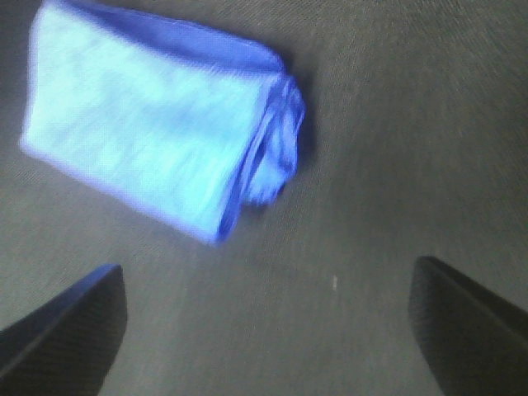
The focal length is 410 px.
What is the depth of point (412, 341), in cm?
25.1
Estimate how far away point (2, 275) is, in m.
0.346
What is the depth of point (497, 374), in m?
0.081
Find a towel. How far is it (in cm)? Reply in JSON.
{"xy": [165, 116], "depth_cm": 24.2}
